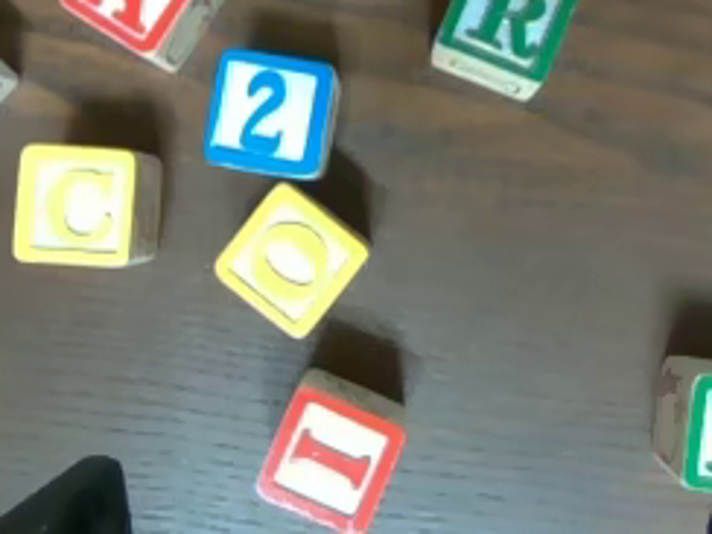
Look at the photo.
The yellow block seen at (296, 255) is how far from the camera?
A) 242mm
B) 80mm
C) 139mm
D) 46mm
A)
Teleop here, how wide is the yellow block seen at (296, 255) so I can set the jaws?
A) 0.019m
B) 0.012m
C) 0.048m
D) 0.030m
D)
